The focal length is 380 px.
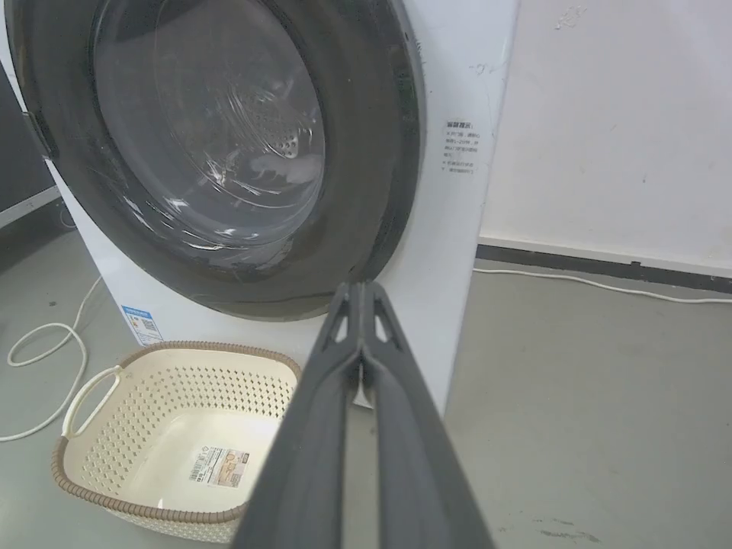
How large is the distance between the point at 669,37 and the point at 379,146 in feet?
2.309

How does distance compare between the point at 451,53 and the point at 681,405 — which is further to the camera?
the point at 681,405

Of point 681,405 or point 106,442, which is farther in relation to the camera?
point 681,405

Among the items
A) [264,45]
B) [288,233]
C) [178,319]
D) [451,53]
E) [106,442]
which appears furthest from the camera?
[178,319]

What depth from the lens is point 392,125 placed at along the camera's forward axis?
0.298m

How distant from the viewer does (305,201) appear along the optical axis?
1.447 feet

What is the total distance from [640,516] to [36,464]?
935 mm

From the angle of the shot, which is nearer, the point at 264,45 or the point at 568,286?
the point at 264,45

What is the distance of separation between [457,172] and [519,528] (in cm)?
49.1

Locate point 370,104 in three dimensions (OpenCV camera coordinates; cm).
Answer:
(0.3, -13.8, 30.0)

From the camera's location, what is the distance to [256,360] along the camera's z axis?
0.580 m

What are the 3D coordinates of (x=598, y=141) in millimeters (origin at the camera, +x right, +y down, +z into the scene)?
(482, -277, 782)

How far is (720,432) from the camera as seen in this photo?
612 millimetres

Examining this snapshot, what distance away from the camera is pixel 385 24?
0.866ft

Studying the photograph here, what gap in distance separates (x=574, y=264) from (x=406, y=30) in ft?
2.743

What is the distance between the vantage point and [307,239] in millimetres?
404

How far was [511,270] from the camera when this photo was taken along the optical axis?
96.6 centimetres

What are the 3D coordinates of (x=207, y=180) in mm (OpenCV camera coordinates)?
(-219, -129, 501)

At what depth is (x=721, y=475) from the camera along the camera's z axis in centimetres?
55.8

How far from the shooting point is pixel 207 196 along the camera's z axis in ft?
1.693

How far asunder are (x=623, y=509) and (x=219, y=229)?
69.5 cm

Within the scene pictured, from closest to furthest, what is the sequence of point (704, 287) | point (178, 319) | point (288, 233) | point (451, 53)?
point (451, 53) → point (288, 233) → point (178, 319) → point (704, 287)

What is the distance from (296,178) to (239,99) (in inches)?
4.23
